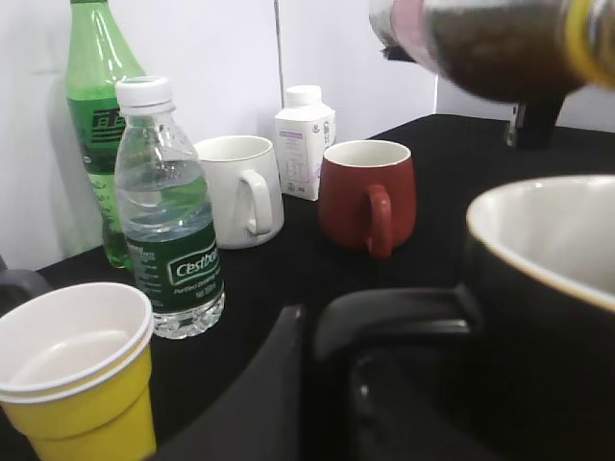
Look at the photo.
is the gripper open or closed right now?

can't tell from this view

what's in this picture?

a few mugs, a paper cup and some bottles standing on a dark surface.

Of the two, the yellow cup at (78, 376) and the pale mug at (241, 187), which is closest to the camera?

The yellow cup

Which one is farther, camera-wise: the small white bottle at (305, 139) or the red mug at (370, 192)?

The small white bottle

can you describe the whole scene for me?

several cups and bottles are spread over a black surface with a pale wall or panel behind. a yellow paper cup and a clear bottle with a green label are on the left, with a taller green bottle, a white mug, a small white container and a red mug further back. blurry dark shapes and a pale rim are close to the camera on the right.

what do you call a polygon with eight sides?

it's called an octagon.

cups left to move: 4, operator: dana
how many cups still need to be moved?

there are 4 cups left to move.

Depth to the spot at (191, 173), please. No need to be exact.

11 in

